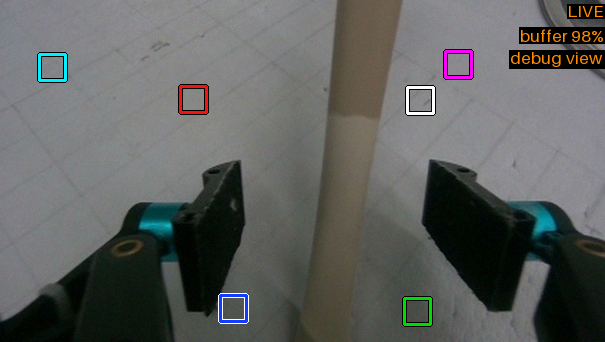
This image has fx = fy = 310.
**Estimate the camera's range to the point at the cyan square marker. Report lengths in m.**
0.140

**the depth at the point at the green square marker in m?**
0.095

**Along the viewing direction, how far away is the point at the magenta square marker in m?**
0.147

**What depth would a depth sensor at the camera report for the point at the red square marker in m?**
0.133

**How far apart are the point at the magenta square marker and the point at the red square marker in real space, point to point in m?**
0.124

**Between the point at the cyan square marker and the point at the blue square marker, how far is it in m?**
0.137

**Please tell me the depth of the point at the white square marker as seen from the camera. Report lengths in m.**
0.136

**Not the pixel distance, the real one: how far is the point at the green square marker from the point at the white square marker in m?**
0.086

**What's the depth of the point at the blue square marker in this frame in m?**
0.095

